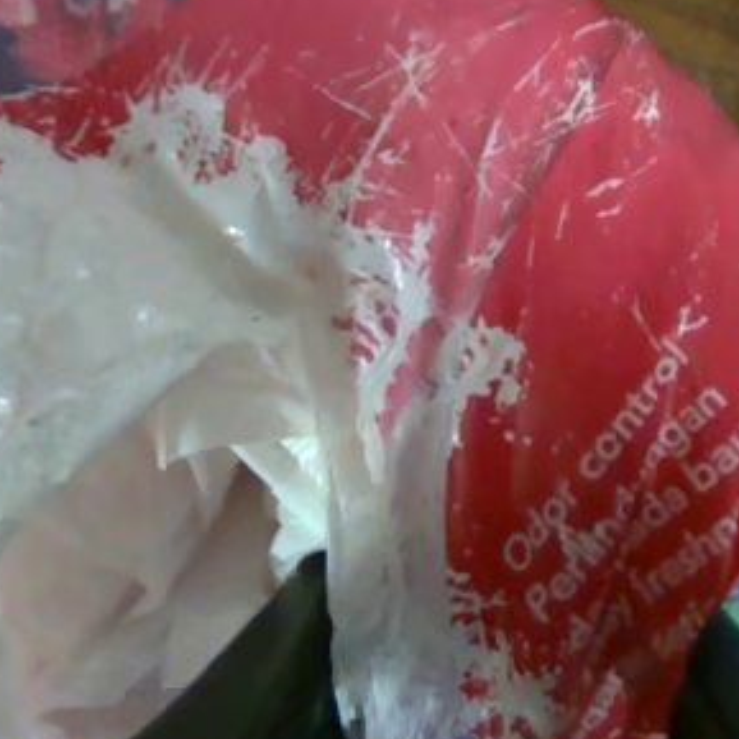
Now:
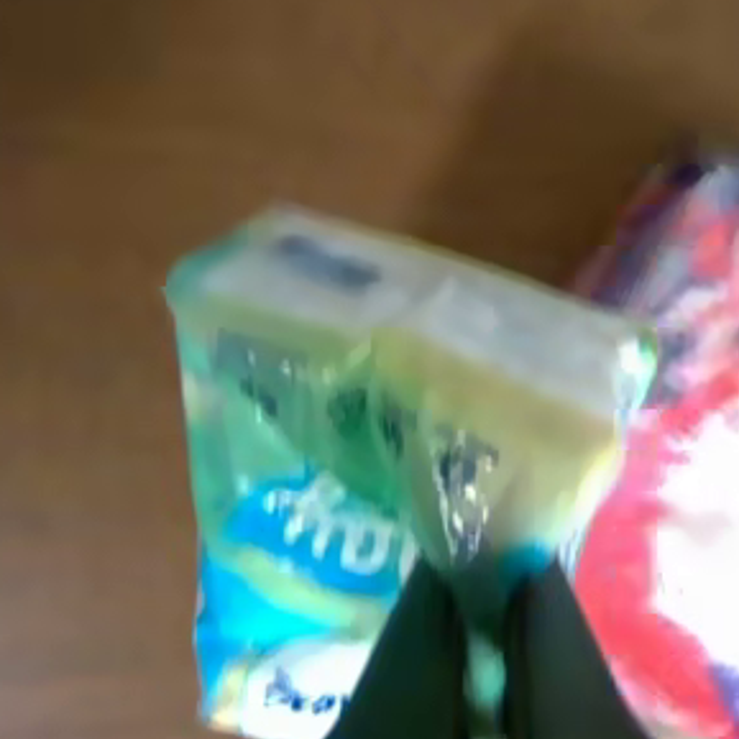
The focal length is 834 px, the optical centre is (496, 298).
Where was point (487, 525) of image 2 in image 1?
moved
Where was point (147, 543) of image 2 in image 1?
out of view
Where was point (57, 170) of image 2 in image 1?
out of view
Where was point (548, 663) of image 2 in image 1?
on the gripper
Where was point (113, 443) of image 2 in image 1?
out of view
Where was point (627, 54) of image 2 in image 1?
out of view
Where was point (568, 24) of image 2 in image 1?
out of view
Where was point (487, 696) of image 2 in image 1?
moved
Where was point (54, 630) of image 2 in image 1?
out of view
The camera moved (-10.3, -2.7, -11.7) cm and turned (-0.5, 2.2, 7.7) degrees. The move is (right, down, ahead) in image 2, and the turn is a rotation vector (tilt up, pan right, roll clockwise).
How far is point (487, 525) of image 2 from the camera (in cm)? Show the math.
Same point in image 1: it moved, so can't triangulate
Depth ≈ 8.5 cm
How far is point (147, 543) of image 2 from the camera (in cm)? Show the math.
Same point in image 1: out of view, so can't triangulate
Depth ≈ 23.4 cm
